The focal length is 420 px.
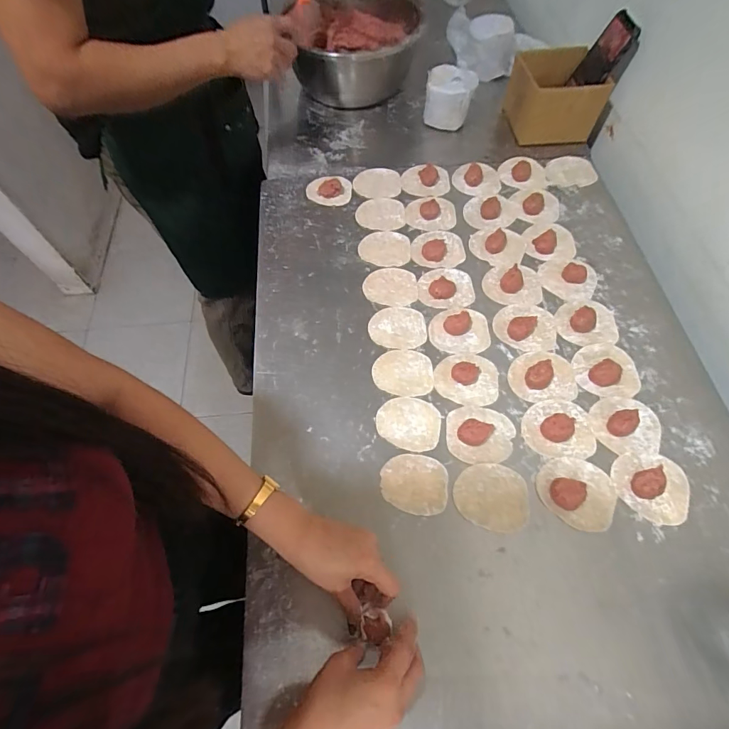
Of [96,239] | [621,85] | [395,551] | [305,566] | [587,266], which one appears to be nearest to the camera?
[305,566]

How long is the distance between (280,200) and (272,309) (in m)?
0.218

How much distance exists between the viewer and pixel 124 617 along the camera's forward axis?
7.78 inches

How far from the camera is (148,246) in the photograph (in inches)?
59.02

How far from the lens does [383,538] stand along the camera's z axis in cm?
46.8

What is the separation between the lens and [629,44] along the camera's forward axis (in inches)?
26.77

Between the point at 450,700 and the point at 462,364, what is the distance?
0.356m

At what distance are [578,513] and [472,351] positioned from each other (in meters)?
0.232

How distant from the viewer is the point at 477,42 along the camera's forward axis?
0.835 meters

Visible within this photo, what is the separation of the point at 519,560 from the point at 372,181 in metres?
0.613

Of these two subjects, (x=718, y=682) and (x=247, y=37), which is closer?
(x=718, y=682)

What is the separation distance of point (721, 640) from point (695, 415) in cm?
25.1

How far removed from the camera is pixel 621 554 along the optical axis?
45.9 cm

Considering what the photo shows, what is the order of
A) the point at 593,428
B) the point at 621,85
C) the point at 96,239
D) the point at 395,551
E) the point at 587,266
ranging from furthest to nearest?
the point at 96,239 > the point at 621,85 > the point at 587,266 > the point at 593,428 > the point at 395,551

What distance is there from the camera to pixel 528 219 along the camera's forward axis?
0.685 m

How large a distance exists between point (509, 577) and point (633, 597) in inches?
5.04

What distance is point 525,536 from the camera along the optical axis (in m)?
0.466

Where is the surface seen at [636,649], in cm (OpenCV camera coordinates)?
(27.1, 28.6, 42.2)

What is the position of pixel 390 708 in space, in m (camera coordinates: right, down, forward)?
(0.020, 0.272, 0.327)

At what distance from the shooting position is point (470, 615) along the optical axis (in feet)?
1.421

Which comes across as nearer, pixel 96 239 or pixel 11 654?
pixel 11 654

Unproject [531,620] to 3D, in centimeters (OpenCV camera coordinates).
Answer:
(17.2, 26.4, 43.1)
